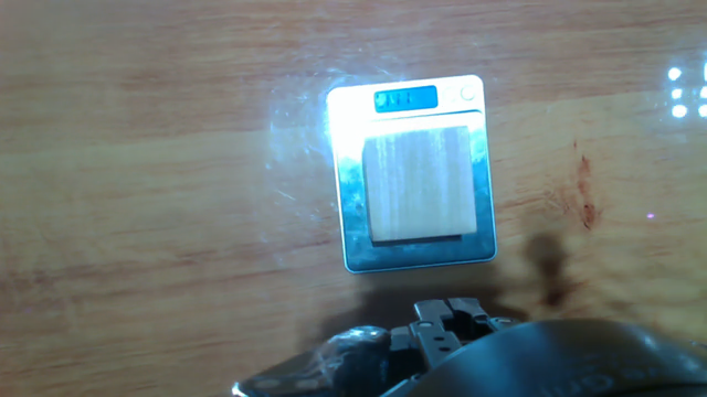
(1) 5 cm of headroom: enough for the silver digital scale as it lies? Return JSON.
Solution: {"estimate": false}
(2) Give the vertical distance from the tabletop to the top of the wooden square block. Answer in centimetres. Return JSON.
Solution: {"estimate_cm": 7.4}
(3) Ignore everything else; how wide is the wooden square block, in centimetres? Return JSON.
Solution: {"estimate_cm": 6.0}
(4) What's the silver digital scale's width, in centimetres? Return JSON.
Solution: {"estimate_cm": 10.3}
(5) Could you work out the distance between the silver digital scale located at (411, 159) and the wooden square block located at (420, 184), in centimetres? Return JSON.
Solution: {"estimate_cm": 1.5}
